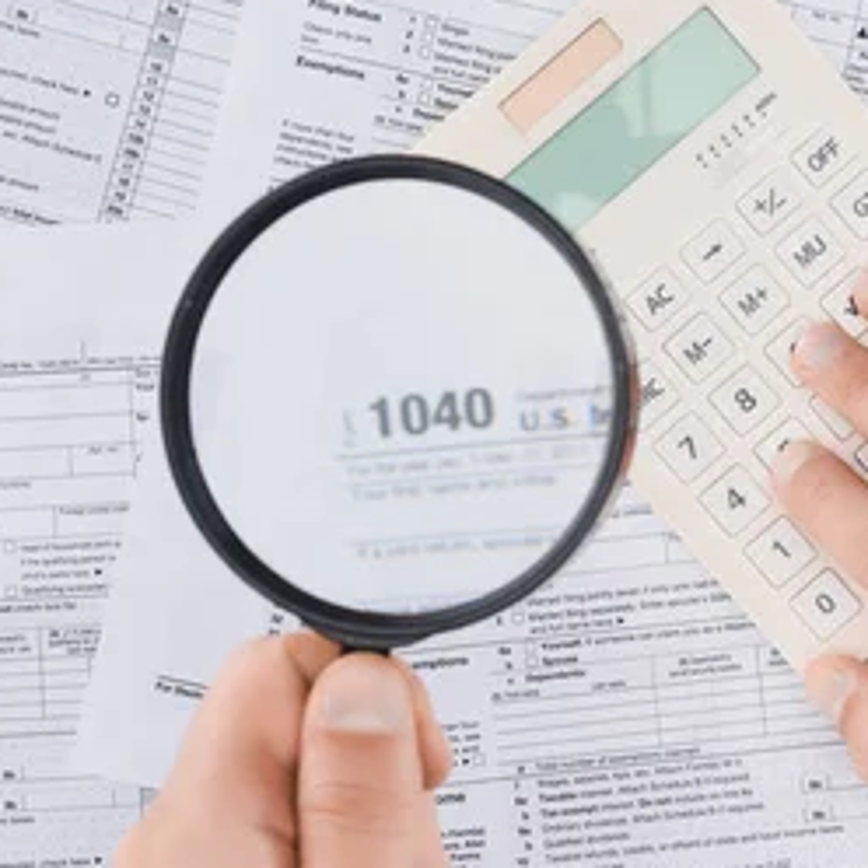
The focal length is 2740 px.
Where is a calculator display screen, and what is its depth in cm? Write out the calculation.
Position in the image: (638, 120)
Opposite edges: (537, 201), (736, 40)
Span in pixels = √((736 − 537)² + (201 − 40)²) = 256 px
Physical span ≈ 6.2 cm
Distance = focal length × physical span / span in pixels = 2740 × 6.2 / 256 = 66.4 cm
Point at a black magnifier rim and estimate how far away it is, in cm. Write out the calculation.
Position in the image: (183, 400)
Opposite edges: (372, 155), (383, 649)
Span in pixels = √((383 − 372)² + (649 − 155)²) = 494 px
Physical span ≈ 9.6 cm
Distance = focal length × physical span / span in pixels = 2740 × 9.6 / 494 = 53.2 cm
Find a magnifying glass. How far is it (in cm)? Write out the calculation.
Position in the image: (397, 397)
Opposite edges: (390, 649), (404, 159)
Span in pixels = √((404 − 390)² + (649 − 159)²) = 490 px
Physical span ≈ 9.6 cm
Distance = focal length × physical span / span in pixels = 2740 × 9.6 / 490 = 53.7 cm
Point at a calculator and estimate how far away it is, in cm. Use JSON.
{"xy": [729, 253], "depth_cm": 65.8}
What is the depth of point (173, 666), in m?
0.66
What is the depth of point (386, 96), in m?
0.66
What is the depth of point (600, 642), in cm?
65.9
